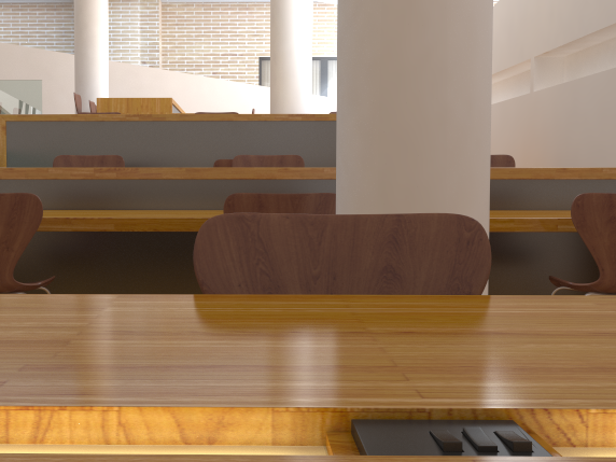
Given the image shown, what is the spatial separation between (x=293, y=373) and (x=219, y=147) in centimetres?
628

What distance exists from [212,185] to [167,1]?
1046cm

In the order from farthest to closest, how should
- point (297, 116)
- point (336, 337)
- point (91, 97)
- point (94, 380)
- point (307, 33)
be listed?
1. point (91, 97)
2. point (307, 33)
3. point (297, 116)
4. point (336, 337)
5. point (94, 380)

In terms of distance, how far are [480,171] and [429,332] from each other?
6.12 feet

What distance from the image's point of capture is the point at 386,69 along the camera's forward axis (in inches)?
100

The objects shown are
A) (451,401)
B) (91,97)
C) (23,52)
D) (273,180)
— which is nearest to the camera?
(451,401)

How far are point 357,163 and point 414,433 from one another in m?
2.13

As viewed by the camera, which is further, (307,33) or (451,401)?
(307,33)

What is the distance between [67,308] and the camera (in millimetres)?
922

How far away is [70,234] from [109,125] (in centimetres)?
296

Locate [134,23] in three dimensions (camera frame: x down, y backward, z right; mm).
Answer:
(-3046, -13857, -2546)

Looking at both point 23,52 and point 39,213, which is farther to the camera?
point 23,52

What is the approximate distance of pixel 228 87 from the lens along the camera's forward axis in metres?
13.8

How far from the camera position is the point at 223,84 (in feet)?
45.1

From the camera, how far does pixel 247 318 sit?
2.86 feet

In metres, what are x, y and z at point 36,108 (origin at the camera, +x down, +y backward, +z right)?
(-1.21, -9.22, -2.67)

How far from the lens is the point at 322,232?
1.28 meters

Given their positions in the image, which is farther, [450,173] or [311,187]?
[311,187]

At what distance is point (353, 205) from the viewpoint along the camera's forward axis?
103 inches

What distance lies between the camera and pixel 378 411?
1.77ft

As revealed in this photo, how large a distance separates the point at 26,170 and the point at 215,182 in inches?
31.8

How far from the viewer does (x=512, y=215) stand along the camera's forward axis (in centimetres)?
349

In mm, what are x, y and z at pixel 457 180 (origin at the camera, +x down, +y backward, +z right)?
(-133, -2563, 391)
